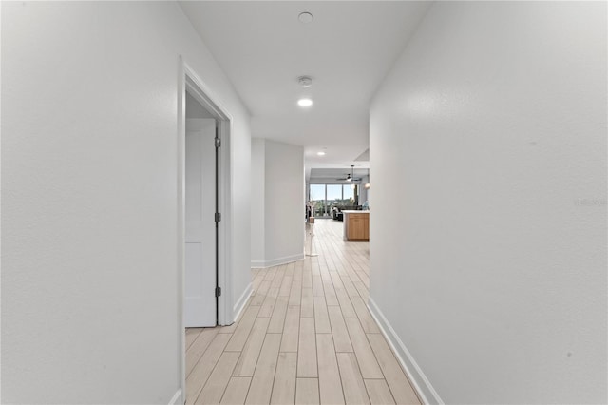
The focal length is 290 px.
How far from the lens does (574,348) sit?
0.80 meters

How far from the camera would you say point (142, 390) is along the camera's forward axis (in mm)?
1312

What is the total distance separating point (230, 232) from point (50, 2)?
218 cm

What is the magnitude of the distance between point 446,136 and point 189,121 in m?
2.28

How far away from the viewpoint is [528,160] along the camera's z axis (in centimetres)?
95

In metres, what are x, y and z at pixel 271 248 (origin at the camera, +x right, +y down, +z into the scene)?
(-0.60, 0.84, 5.38)

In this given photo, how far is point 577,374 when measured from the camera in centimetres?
79

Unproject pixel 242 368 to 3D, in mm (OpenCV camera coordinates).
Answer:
(-443, 1199, 2125)

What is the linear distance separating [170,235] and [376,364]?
172 cm

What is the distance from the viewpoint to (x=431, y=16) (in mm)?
1686

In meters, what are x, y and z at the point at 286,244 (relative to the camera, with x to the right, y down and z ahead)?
(-0.34, 0.81, 5.66)

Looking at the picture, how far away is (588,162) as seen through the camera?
754 millimetres

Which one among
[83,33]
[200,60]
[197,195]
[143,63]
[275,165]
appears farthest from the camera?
[275,165]

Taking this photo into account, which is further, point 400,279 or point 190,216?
point 190,216

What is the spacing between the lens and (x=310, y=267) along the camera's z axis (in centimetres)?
531

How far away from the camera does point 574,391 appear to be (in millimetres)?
799

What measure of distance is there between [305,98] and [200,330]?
2.61m

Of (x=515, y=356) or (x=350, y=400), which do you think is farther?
(x=350, y=400)

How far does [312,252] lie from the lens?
6.82 m

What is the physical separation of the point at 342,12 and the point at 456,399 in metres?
2.16

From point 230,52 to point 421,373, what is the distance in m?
2.59

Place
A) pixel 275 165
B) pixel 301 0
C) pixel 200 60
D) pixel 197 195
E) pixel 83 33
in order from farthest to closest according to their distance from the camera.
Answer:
pixel 275 165
pixel 197 195
pixel 200 60
pixel 301 0
pixel 83 33

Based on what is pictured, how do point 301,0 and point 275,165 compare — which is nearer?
point 301,0
